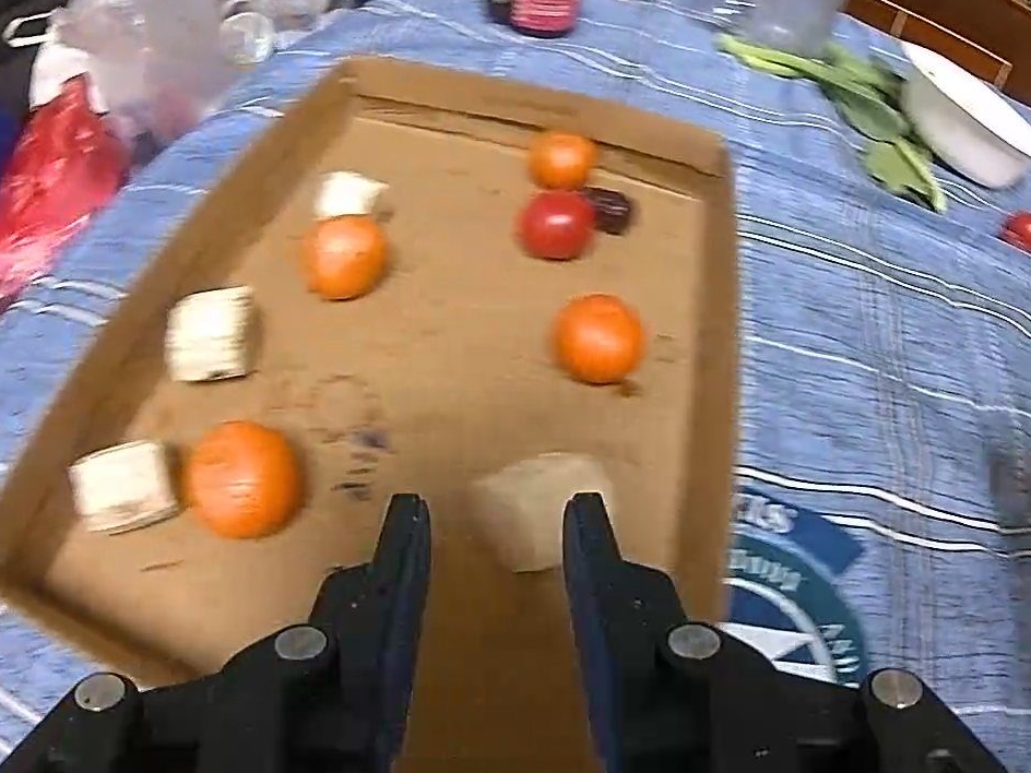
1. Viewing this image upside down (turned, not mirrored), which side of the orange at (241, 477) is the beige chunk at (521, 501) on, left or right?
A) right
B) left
B
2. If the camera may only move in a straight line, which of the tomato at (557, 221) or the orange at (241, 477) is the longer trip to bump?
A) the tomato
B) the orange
A
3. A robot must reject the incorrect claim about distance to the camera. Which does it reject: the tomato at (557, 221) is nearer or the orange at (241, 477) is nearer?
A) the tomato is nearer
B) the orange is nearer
A
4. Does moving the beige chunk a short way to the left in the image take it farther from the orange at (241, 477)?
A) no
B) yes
A
